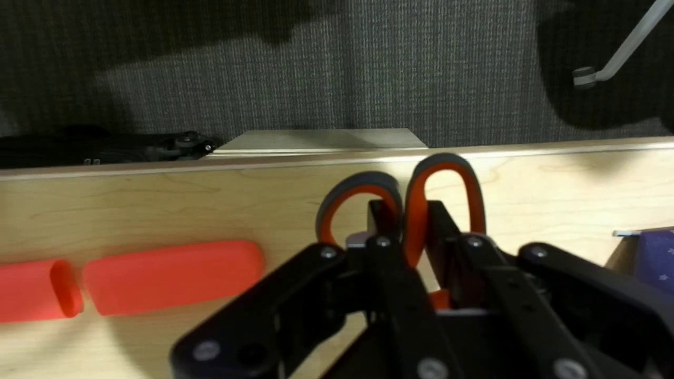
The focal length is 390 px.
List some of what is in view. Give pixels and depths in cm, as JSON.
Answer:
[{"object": "scissors", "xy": [416, 231], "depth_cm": 16.1}, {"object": "dark blue pouch", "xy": [655, 258], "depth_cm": 23.8}]

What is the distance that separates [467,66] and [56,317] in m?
1.004

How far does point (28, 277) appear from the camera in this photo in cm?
25.6

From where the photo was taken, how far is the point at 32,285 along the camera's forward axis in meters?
0.256

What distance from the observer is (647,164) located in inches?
9.78

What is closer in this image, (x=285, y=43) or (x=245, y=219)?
(x=245, y=219)

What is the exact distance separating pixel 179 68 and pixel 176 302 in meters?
0.902

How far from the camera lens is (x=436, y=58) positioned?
100.6cm

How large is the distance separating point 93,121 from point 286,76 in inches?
21.32

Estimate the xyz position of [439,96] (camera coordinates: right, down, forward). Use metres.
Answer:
(0.268, -0.253, 1.038)

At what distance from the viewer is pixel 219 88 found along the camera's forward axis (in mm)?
1026

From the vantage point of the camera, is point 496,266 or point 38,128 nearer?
point 496,266

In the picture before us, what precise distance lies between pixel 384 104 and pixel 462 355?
1.002 meters

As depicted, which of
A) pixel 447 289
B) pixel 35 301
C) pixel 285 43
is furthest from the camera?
pixel 285 43

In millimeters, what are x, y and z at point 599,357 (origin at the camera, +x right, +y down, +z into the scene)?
(54, 35, 81)

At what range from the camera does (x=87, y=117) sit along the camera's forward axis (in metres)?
1.047

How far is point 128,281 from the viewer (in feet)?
0.841

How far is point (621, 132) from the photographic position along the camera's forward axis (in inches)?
41.85
